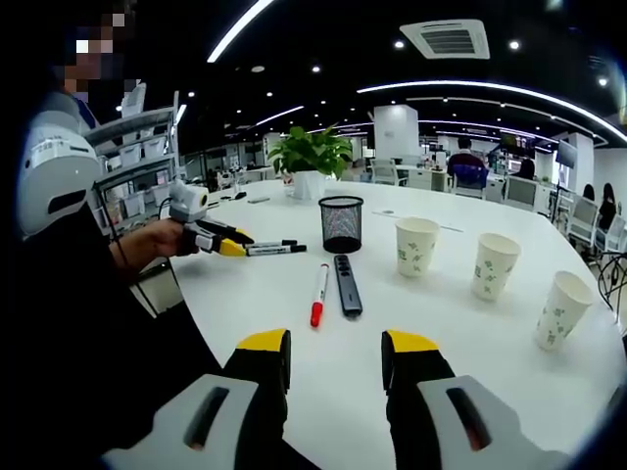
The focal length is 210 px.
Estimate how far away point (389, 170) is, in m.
3.19
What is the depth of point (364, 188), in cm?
109.6
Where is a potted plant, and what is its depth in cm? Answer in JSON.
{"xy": [316, 156], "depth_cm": 78.9}
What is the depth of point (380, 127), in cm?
484.4
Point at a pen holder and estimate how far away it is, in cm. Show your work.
Pixel: (340, 211)
Endpoints: (322, 224), (361, 224)
Span in the image = 361 - 322 = 39 px
Actual span ≈ 7.4 cm
Distance from the camera = focal length × actual span / span in the image = 210 × 7.4 / 39 = 39.8 cm
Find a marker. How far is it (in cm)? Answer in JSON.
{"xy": [323, 276], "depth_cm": 31.2}
